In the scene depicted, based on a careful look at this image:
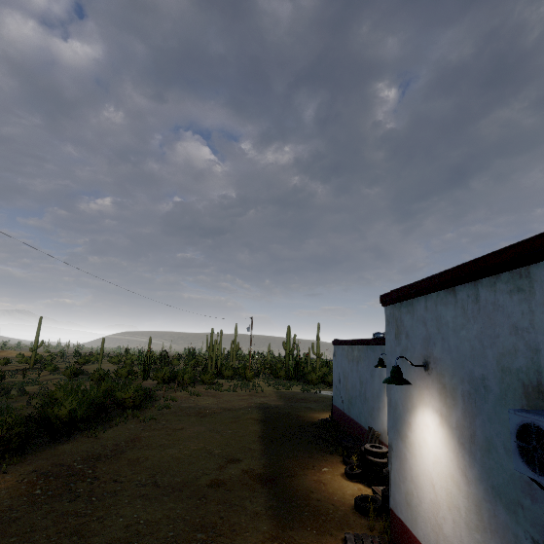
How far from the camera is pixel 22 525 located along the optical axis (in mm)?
6136

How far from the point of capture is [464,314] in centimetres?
436

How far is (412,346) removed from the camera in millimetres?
5718

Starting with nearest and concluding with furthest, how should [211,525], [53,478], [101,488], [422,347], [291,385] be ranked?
[422,347]
[211,525]
[101,488]
[53,478]
[291,385]

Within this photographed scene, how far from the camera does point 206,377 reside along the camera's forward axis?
31.1 m

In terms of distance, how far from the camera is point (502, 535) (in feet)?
11.2

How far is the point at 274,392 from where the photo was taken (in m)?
29.6

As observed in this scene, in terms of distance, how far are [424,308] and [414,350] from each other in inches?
33.4

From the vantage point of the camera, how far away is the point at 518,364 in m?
3.43

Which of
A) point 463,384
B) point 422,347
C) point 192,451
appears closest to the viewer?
point 463,384

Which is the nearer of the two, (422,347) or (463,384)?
(463,384)

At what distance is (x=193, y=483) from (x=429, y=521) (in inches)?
242

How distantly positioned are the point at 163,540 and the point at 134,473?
146 inches

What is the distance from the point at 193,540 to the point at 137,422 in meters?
10.9

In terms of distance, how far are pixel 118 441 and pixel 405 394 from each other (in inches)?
450

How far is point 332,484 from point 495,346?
7177 millimetres

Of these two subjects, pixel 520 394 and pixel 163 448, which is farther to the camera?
pixel 163 448

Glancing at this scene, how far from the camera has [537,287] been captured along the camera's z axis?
3276 mm

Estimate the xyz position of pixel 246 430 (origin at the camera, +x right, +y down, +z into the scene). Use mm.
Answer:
(-1157, 7219, 13755)

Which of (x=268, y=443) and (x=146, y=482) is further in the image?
(x=268, y=443)

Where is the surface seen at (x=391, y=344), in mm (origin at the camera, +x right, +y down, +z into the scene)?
(2518, 1575, 6567)

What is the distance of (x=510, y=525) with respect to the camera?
131 inches

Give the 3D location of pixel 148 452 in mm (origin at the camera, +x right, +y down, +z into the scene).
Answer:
(-4334, 6347, 10578)
